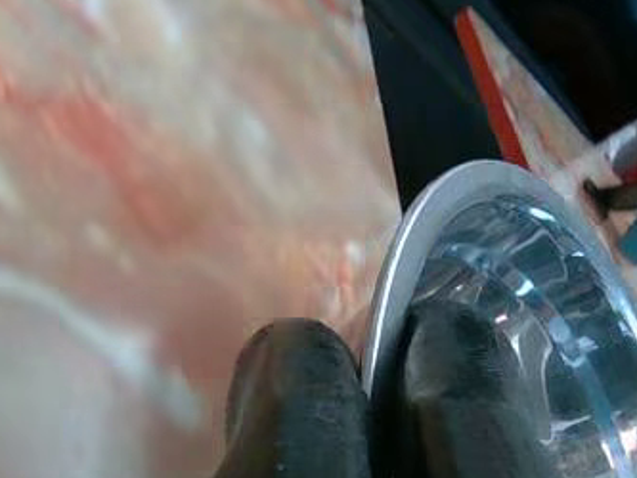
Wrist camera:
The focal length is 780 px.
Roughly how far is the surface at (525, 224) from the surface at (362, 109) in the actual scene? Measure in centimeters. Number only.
23.1

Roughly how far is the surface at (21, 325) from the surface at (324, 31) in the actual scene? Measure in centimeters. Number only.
27.7

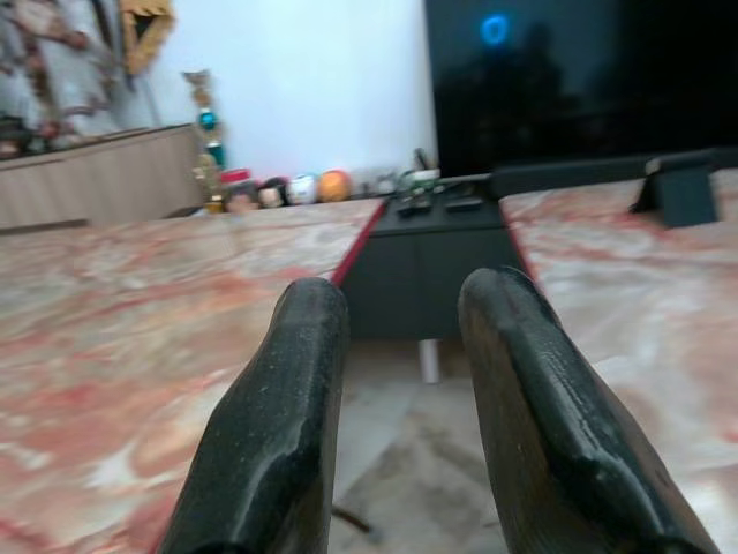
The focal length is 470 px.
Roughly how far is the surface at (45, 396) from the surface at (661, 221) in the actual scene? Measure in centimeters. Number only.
65.6

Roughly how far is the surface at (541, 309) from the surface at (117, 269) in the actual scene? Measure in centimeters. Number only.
76.3

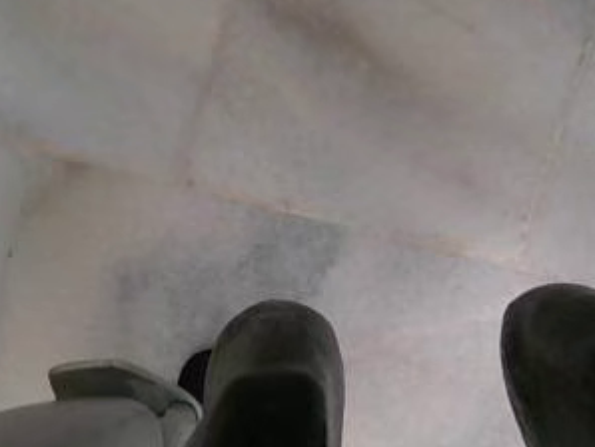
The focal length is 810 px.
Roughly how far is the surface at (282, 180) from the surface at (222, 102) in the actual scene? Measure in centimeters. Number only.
7.5

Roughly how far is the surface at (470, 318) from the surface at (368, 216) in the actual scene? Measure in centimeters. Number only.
11.2

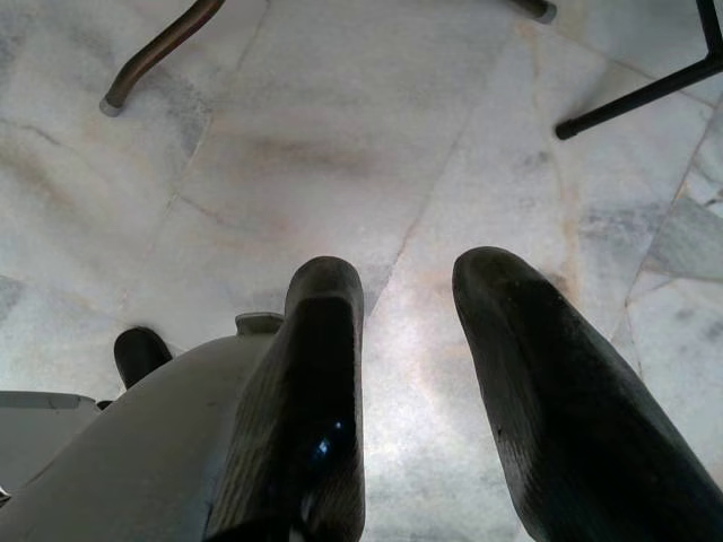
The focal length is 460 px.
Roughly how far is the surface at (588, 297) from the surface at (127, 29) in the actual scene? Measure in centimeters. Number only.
73.3

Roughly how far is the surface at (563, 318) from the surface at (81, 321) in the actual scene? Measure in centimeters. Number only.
68.7

